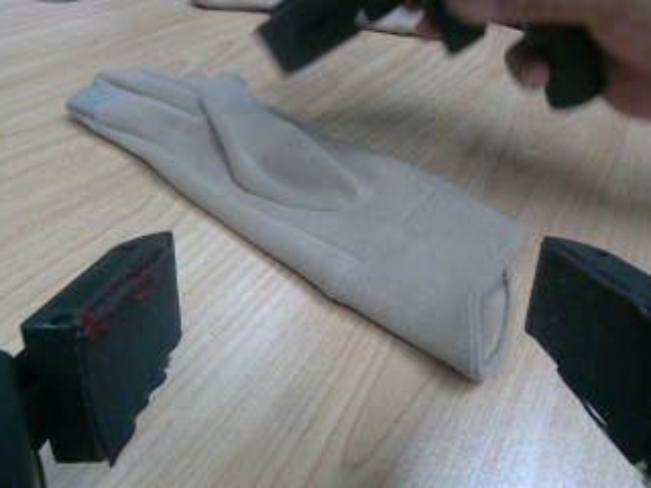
(1) Width of the cuff please.
Solution: roughly 2 inches
(2) Find the distance between the cuff and the camera.
Solution: Roughly 6 inches.
